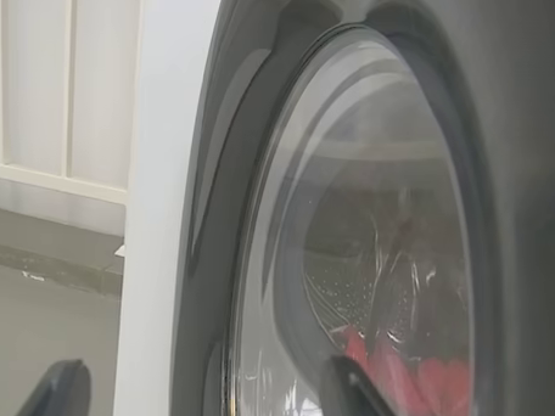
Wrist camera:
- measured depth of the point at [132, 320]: 1.8 ft
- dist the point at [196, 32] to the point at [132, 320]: 0.8 ft
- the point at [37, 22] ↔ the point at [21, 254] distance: 1.8 ft
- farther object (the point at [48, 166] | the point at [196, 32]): the point at [48, 166]
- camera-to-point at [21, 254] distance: 4.7 ft
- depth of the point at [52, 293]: 4.6 ft
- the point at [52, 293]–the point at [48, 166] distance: 1.1 ft
